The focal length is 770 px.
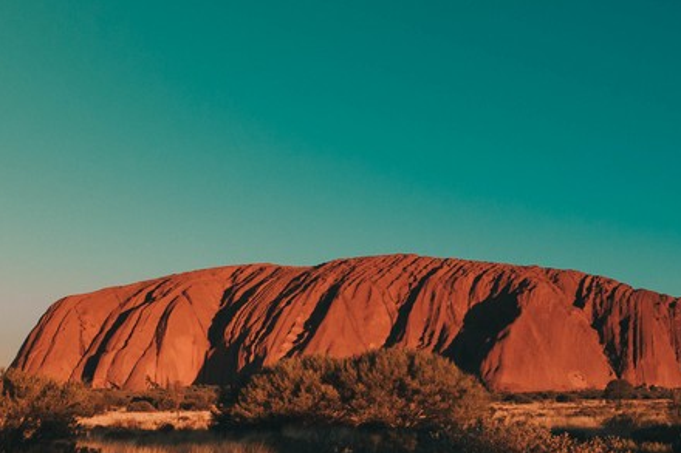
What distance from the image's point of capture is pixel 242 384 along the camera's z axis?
2365 centimetres

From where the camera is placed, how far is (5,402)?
1501cm

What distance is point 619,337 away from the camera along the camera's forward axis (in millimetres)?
76174

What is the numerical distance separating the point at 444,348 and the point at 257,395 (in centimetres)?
5447

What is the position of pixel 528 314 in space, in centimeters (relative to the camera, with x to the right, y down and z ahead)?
(1819, 872, 7237)

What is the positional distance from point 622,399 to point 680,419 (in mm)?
25463

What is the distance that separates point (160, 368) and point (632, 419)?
2348 inches

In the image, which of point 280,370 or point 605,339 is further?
point 605,339

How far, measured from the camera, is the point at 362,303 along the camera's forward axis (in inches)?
3076

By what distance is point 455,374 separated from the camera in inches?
773

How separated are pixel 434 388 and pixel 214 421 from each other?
725cm

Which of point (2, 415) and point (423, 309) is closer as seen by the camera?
point (2, 415)

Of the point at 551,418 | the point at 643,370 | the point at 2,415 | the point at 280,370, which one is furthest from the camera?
the point at 643,370

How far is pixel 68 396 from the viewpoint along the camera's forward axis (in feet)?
53.1

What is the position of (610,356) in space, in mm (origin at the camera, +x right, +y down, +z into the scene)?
(27189, 13256, 74572)

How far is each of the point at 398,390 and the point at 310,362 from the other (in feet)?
10.8

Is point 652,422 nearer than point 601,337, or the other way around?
point 652,422

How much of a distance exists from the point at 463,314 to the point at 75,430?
211 feet

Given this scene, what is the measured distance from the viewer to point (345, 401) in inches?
744

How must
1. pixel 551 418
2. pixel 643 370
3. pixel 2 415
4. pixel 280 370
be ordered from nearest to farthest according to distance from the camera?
1. pixel 2 415
2. pixel 280 370
3. pixel 551 418
4. pixel 643 370

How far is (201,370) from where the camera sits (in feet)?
252

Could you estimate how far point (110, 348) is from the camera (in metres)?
79.8

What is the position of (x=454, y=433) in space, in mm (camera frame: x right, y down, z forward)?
(1215, 2223, 7926)
